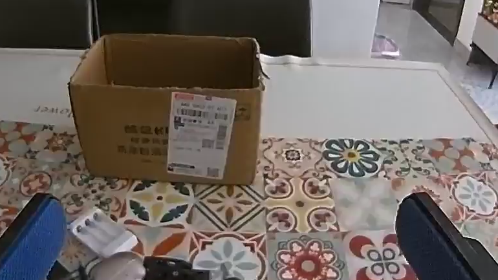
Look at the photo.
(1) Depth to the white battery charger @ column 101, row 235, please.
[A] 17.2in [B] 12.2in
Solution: [A] 17.2in
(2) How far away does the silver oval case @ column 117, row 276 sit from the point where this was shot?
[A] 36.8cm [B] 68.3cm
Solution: [A] 36.8cm
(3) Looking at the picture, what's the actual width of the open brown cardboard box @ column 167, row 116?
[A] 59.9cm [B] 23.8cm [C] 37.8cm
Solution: [B] 23.8cm
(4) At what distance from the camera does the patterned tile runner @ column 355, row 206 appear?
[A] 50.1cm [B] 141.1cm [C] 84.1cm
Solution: [A] 50.1cm
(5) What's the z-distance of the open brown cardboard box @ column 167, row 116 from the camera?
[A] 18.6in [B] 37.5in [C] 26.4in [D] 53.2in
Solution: [A] 18.6in
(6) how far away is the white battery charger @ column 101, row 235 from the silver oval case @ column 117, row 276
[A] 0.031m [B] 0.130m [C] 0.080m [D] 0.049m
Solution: [C] 0.080m
